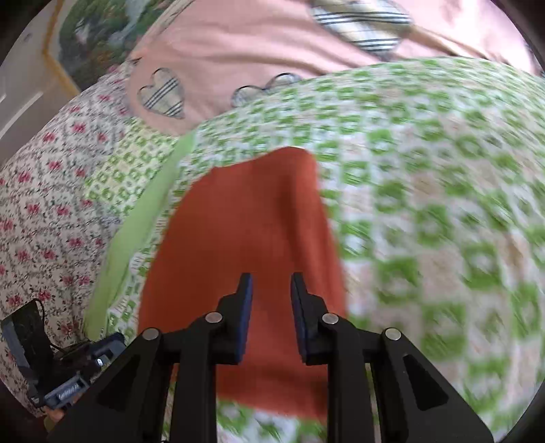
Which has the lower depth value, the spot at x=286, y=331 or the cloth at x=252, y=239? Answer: spot at x=286, y=331
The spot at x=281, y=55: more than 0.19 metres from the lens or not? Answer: yes
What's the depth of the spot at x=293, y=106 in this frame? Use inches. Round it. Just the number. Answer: 14
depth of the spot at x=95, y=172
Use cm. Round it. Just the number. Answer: 51
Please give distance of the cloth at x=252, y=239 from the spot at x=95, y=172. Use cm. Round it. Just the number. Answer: 68
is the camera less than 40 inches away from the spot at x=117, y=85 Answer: yes
